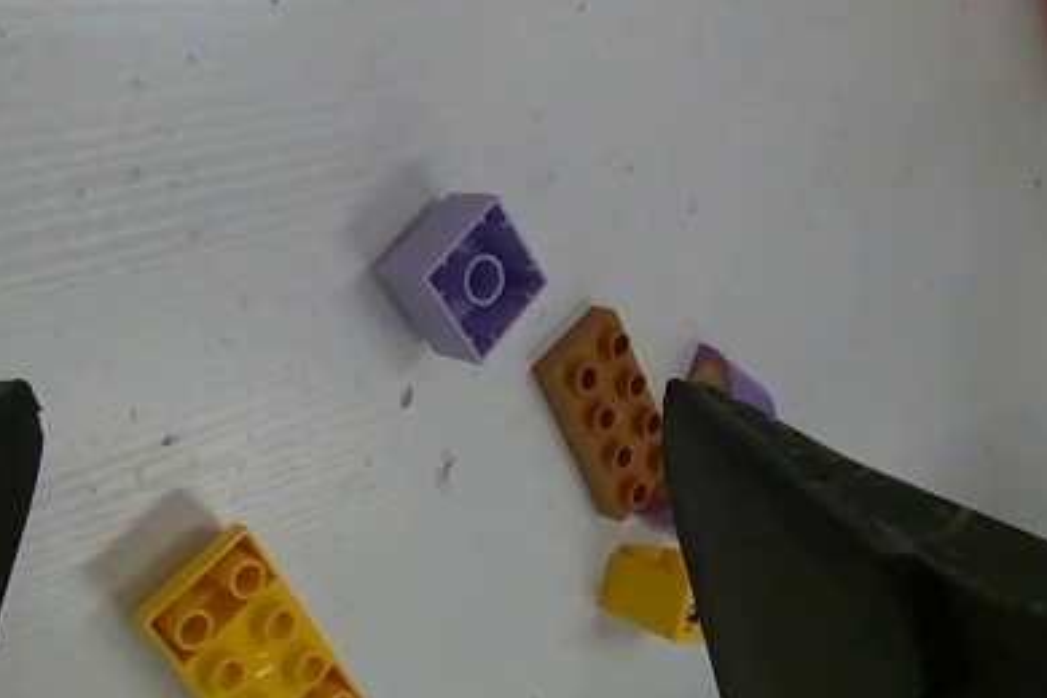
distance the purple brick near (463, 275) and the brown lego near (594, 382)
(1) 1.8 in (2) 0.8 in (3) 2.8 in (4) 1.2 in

3

